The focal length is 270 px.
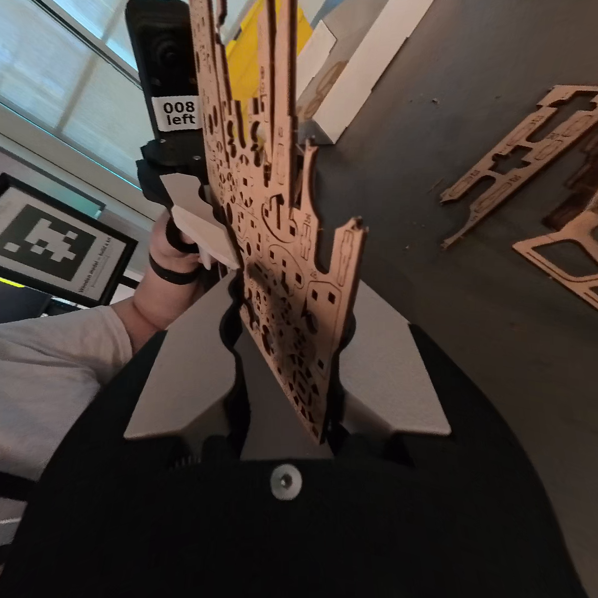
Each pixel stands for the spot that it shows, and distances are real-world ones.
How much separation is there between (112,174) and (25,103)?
66.9cm

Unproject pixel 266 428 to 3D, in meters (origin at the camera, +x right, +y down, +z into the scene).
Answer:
(-0.021, 0.081, 0.172)

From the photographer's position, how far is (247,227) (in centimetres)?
13.2

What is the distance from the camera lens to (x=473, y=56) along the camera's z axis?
177mm

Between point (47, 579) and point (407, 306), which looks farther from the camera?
point (407, 306)

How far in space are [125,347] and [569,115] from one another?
1.537ft

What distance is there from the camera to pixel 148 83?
18.8 centimetres

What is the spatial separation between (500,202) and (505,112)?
0.061m

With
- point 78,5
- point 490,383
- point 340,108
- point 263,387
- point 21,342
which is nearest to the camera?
point 490,383

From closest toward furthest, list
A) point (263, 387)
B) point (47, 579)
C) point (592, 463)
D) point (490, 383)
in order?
point (47, 579), point (592, 463), point (490, 383), point (263, 387)

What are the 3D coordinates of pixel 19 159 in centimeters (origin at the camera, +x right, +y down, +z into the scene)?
(-106.7, -53.1, 99.0)

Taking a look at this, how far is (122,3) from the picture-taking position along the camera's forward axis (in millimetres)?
1882

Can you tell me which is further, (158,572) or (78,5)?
(78,5)

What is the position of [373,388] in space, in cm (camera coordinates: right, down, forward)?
(2.0, 2.4, 7.3)

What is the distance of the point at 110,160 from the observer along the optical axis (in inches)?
89.78

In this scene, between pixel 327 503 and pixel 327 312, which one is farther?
pixel 327 312

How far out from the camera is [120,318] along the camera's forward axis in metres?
0.391

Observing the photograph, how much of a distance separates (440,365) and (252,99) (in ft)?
0.339

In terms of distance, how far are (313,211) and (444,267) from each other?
0.086m

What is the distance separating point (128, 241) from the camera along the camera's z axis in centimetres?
78.7

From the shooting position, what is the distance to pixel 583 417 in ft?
0.275

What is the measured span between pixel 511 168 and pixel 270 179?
11.5 centimetres

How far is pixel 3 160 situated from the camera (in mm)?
958
